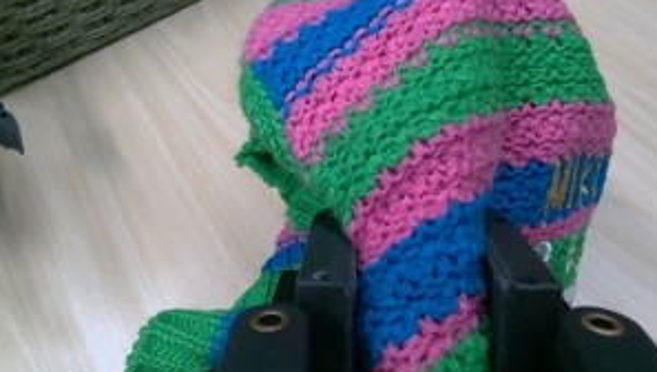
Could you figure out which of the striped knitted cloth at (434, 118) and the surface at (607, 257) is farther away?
the surface at (607, 257)
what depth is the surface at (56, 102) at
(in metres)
approx. 0.334 meters
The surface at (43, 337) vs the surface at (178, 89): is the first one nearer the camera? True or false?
true
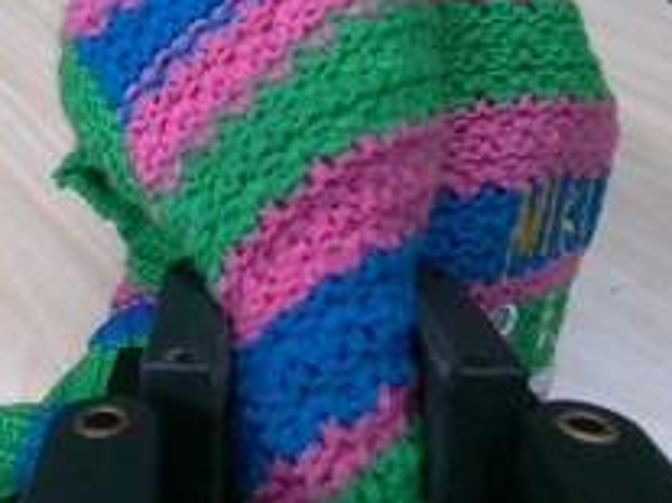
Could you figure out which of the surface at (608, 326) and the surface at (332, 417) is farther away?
the surface at (608, 326)
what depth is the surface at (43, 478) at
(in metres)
approx. 0.058 meters
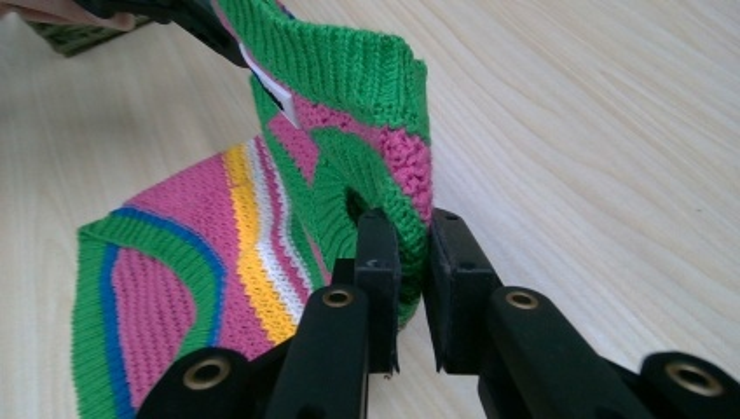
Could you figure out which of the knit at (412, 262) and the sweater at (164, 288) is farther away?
the sweater
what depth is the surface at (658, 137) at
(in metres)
approx. 0.218 meters
